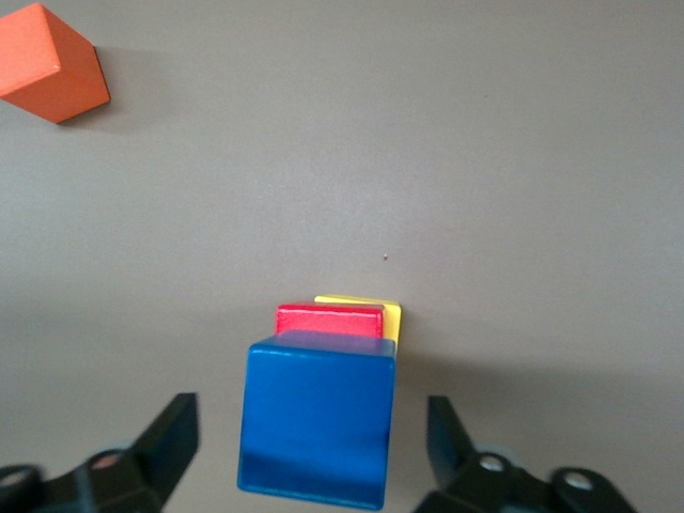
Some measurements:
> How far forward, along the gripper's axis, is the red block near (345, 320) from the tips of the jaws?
Approximately 22 millimeters.
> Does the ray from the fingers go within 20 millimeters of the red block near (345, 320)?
no
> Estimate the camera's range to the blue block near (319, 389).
134 millimeters.
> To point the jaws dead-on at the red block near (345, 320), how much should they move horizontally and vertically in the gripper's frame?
In the gripper's own frame, pointing the fingers straight at the red block near (345, 320) calls for a shift of 11 millimeters to the right and 30 millimeters up.
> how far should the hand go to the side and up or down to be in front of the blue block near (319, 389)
Jog 2 millimeters to the right and 20 millimeters up.
